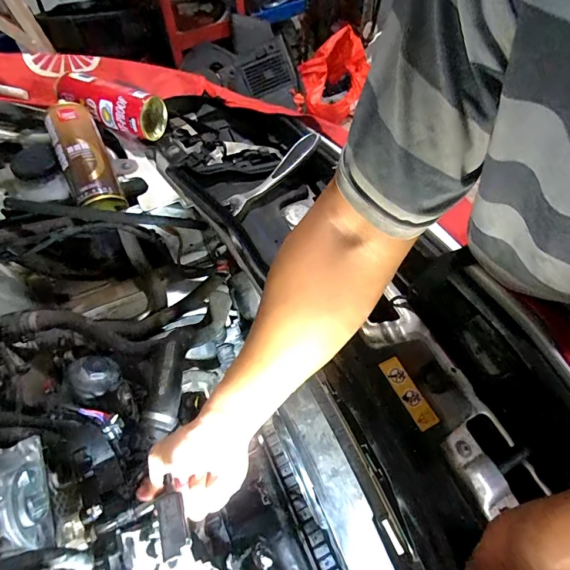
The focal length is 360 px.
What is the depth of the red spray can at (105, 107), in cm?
57.4
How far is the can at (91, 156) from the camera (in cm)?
51.7
